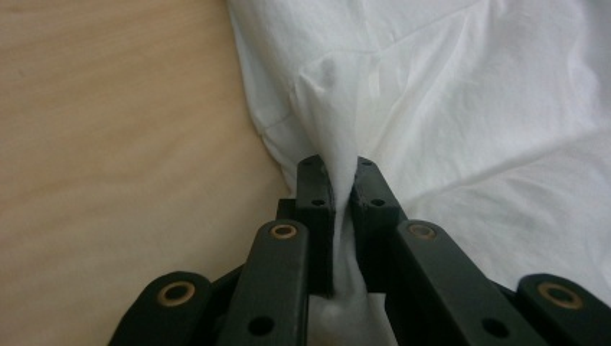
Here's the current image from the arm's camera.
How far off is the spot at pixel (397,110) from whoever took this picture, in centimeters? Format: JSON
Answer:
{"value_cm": 13.1}
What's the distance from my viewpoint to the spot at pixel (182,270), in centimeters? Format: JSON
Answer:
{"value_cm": 11.1}
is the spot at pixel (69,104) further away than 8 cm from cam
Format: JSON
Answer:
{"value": true}
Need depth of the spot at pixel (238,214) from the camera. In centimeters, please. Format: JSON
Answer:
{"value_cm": 12.0}
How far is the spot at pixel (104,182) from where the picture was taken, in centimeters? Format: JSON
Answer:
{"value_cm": 11.8}
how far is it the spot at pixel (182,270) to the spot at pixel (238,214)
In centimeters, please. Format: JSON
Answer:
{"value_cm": 2.8}
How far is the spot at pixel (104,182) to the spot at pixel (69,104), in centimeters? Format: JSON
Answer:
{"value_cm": 3.9}
